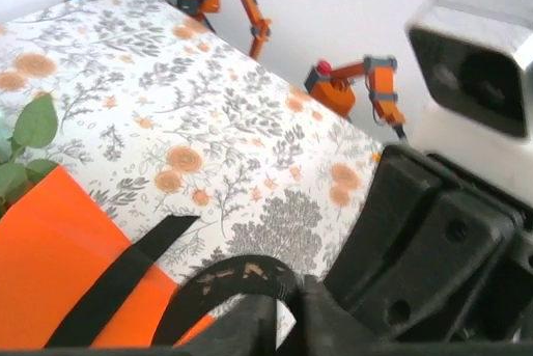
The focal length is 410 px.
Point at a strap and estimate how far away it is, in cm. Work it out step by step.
Pixel: (96, 306)
Endpoints: (107, 270), (132, 291)
Span in the image = sqrt((132 - 107)^2 + (291 - 270)^2) = 33 px
Physical span ≈ 2.5 cm
Depth = focal length * physical span / span in the image = 410 * 2.5 / 33 = 31.1 cm
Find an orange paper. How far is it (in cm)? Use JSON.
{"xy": [53, 244], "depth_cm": 30.4}
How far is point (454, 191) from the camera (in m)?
0.137
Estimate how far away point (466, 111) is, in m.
0.137
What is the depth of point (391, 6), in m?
0.581
